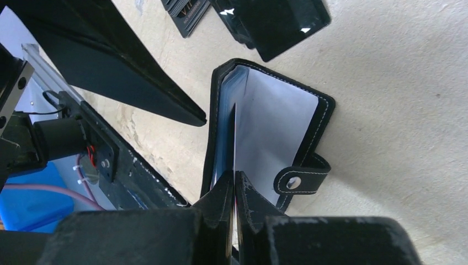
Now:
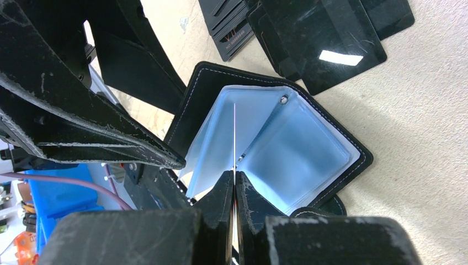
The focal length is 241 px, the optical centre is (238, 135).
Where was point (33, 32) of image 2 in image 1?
out of view
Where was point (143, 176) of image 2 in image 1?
[117, 173]
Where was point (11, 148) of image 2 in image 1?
out of view
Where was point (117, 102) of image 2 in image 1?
[82, 100]
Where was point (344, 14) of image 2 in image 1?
out of view
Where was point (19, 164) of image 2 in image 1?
out of view
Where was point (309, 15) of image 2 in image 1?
out of view
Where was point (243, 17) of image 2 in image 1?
out of view
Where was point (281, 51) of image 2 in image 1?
[238, 15]
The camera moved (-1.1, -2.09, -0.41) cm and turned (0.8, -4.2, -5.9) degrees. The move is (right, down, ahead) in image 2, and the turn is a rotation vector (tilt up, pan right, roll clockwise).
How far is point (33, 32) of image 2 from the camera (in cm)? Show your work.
Match in image 1: out of view, so can't triangulate
Depth by eye ≈ 8.0 cm
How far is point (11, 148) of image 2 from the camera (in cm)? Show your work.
Match in image 1: out of view, so can't triangulate
Depth by eye ≈ 29.1 cm
